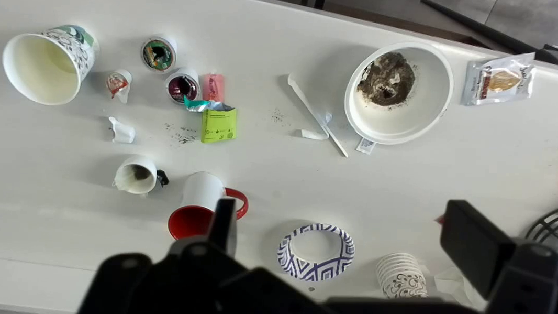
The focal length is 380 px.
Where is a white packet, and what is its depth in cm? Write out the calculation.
Pixel: (499, 78)
Endpoints: (495, 59), (501, 102)
Span in the image = √((501 - 495)² + (102 - 59)²) = 43 px
Real span ≈ 6.9 cm
Distance from the camera = focal length × real span / span in the image = 380 × 6.9 / 43 = 61.0 cm
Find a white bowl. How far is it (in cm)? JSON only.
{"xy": [389, 125], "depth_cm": 61.0}
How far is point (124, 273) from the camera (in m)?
0.103
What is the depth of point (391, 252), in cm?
79.8
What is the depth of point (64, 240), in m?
0.775
